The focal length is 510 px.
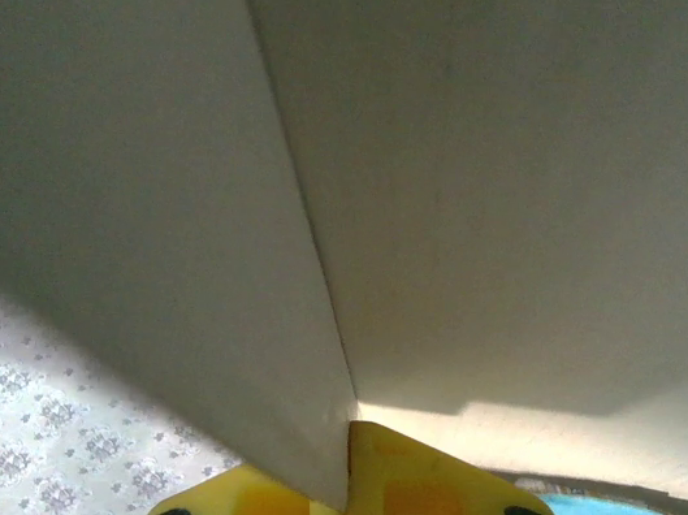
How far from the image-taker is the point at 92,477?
0.711 meters

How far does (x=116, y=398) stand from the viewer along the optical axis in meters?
0.745

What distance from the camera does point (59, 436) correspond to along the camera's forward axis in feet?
2.392

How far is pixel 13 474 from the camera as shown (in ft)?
2.341

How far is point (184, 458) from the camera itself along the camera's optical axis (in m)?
0.718

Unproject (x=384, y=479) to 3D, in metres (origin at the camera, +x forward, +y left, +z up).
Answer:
(0.071, -0.006, -0.031)

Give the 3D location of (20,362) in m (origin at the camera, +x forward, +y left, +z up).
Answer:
(0.763, 0.492, -0.159)

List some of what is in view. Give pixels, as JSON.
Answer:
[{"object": "white panel", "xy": [186, 208]}]

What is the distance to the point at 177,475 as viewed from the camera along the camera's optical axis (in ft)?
2.330

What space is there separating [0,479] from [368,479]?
856 millimetres

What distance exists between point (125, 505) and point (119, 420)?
0.116 metres

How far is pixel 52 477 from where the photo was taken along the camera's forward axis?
0.712 metres

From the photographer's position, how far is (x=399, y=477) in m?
0.072
